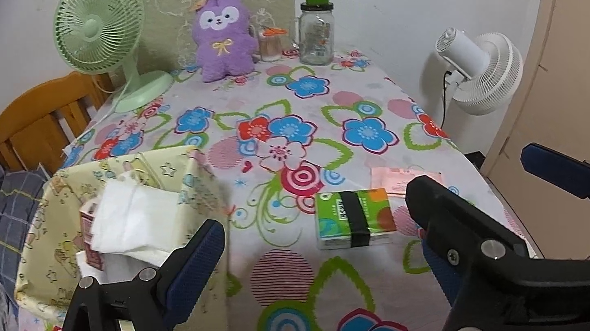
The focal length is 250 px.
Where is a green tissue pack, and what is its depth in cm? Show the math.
Pixel: (350, 219)
Edge pixels: (315, 221), (392, 216)
Size in the image = sqrt((392 - 315)**2 + (221 - 216)**2) = 77 px
Actual size ~ 7.2 cm
Distance from the camera = focal length * actual size / size in the image = 250 * 7.2 / 77 = 23.4 cm
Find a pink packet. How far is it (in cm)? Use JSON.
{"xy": [392, 179], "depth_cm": 28.0}
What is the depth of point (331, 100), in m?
0.424
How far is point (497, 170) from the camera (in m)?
1.142
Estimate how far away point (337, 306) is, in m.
0.182
